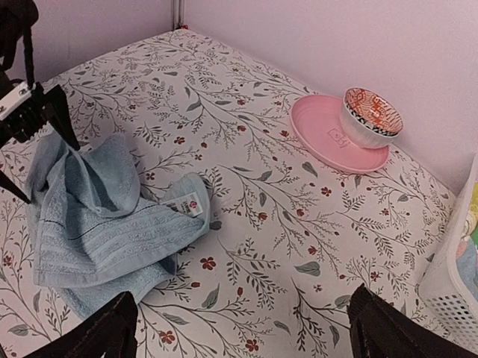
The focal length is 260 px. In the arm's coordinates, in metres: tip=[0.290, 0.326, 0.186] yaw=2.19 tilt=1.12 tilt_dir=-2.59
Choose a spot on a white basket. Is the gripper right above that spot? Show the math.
White basket: at (442, 290)
Spot straight below the gripper: (221, 333)
Offset right in the image: about 0.257 m
Offset up in the image: about 0.009 m
Image right, in the arm's axes = (cos(yaw), sin(yaw)) = (cos(2.19), sin(2.19)) = (-0.580, 0.814)
Image up, in the arm's axes = (-sin(yaw), cos(yaw)) = (-0.814, -0.580)
Move = offset right * image right + offset up * image up = 0.257 * (-0.580, 0.814) + 0.009 * (-0.814, -0.580) = (-0.156, 0.204) m
New position = tip + move = (0.290, 0.326) + (-0.156, 0.204) = (0.134, 0.530) m
Length of the move = sqrt((-0.156)^2 + 0.204^2) = 0.257 m
Lined up (within 0.02 m)? 0.257 >= 0.02, so no
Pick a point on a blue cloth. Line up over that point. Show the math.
Blue cloth: at (105, 242)
Spot straight below the gripper: (221, 333)
Offset right in the image: about -0.124 m
Offset up in the image: about 0.076 m
Image right, in the arm's axes = (cos(yaw), sin(yaw)) = (cos(2.19), sin(2.19)) = (-0.580, 0.814)
Image up, in the arm's axes = (-sin(yaw), cos(yaw)) = (-0.814, -0.580)
Move = offset right * image right + offset up * image up = -0.124 * (-0.580, 0.814) + 0.076 * (-0.814, -0.580) = (0.010, -0.145) m
New position = tip + move = (0.290, 0.326) + (0.010, -0.145) = (0.300, 0.181) m
Length of the move = sqrt(0.010^2 + (-0.145)^2) = 0.145 m
Lined up before the move (within 0.02 m)? 0.145 >= 0.02, so no
